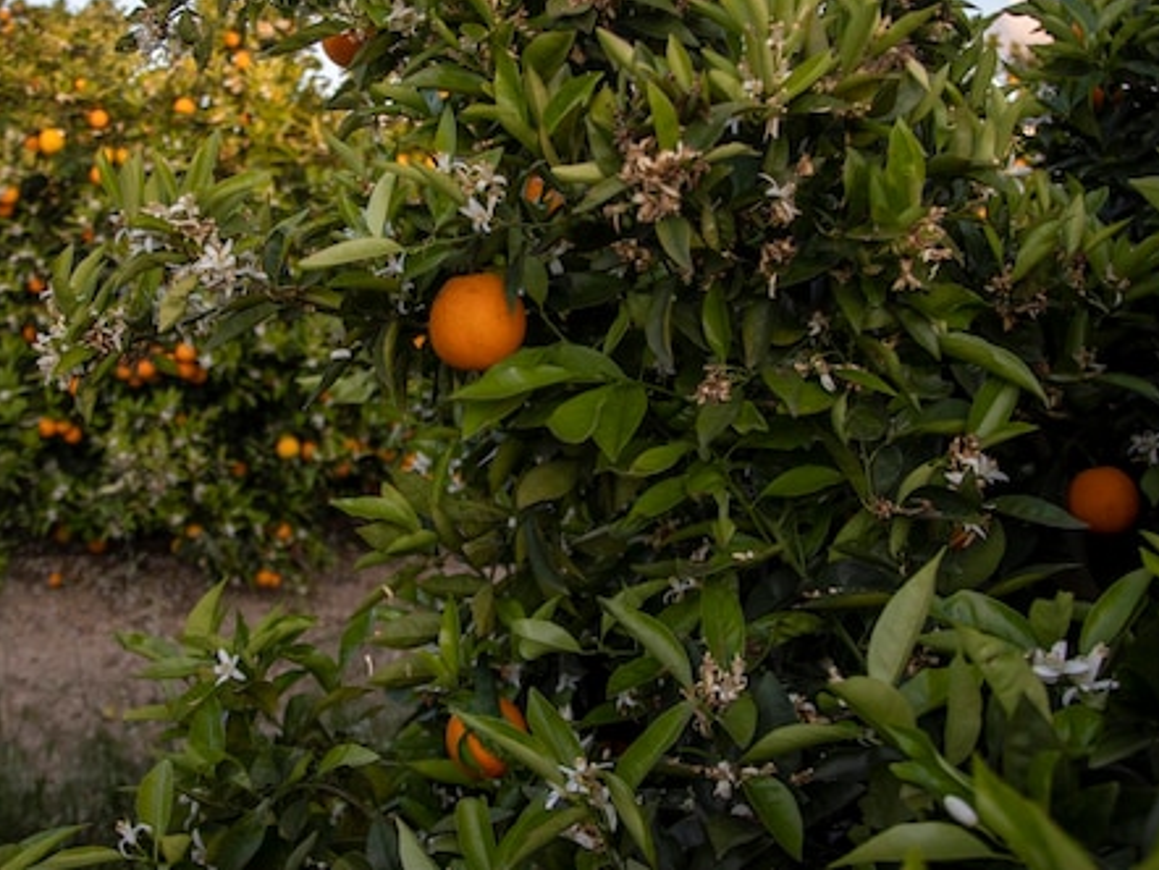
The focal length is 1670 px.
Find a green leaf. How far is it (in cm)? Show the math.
Location: (921, 845)
Endpoints: (832, 863), (1000, 852)
Size in pixels = √((1000 - 832)² + (863 - 852)²) = 168 px
Actual size ≈ 8.7 cm
Distance from the camera = focal length × actual size / size in pixels = 1670 × 8.7 / 168 = 86.5 cm
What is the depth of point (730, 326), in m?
1.156
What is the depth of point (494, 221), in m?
1.173
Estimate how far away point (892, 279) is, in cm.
114.3
